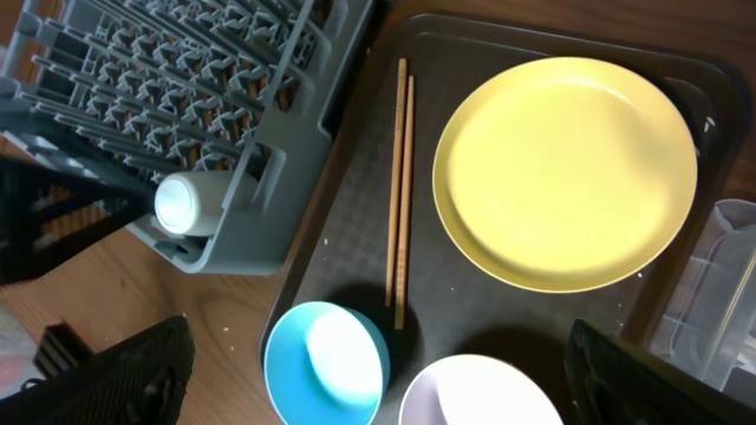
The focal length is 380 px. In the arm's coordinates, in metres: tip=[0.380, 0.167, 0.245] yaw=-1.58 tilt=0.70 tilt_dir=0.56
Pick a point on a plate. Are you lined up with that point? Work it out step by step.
Plate: pixel (565, 170)
Going straight down, the gripper lands at: (498, 292)
Error right in the picture ≈ 0.056 m
Error up in the picture ≈ 0.100 m
Picture right, in the arm's axes = (cos(yaw), sin(yaw)) = (cos(-1.58), sin(-1.58)) = (-0.009, -1.000)
Picture up, in the arm's axes = (-sin(yaw), cos(yaw)) = (1.000, -0.009)
Move = error right * picture right + error up * picture up = 0.056 * (-0.009, -1.000) + 0.100 * (1.000, -0.009) = (0.099, -0.057) m
New position = tip + move = (0.380, 0.167) + (0.099, -0.057) = (0.479, 0.110) m
Distance to move = sqrt(0.099^2 + (-0.057)^2) = 0.114 m
Lined up (within 0.02 m)? 0.114 >= 0.02, so no
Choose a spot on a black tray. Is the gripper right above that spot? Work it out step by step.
Black tray: pixel (474, 314)
Going straight down, the gripper lands at: (498, 292)
Error right in the picture ≈ -0.021 m
Error up in the picture ≈ -0.019 m
Picture right, in the arm's axes = (cos(yaw), sin(yaw)) = (cos(-1.58), sin(-1.58)) = (-0.009, -1.000)
Picture up, in the arm's axes = (-sin(yaw), cos(yaw)) = (1.000, -0.009)
Move = error right * picture right + error up * picture up = -0.021 * (-0.009, -1.000) + (-0.019) * (1.000, -0.009) = (-0.019, 0.021) m
New position = tip + move = (0.380, 0.167) + (-0.019, 0.021) = (0.361, 0.188) m
Distance to move = sqrt((-0.019)^2 + 0.021^2) = 0.028 m
Lined up (within 0.02 m)? 0.028 >= 0.02, so no
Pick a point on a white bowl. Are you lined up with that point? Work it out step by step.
White bowl: pixel (470, 390)
Going straight down, the gripper lands at: (498, 292)
Error right in the picture ≈ -0.022 m
Error up in the picture ≈ -0.077 m
Picture right, in the arm's axes = (cos(yaw), sin(yaw)) = (cos(-1.58), sin(-1.58)) = (-0.009, -1.000)
Picture up, in the arm's axes = (-sin(yaw), cos(yaw)) = (1.000, -0.009)
Move = error right * picture right + error up * picture up = -0.022 * (-0.009, -1.000) + (-0.077) * (1.000, -0.009) = (-0.077, 0.023) m
New position = tip + move = (0.380, 0.167) + (-0.077, 0.023) = (0.303, 0.190) m
Distance to move = sqrt((-0.077)^2 + 0.023^2) = 0.080 m
Lined up (within 0.02 m)? 0.080 >= 0.02, so no
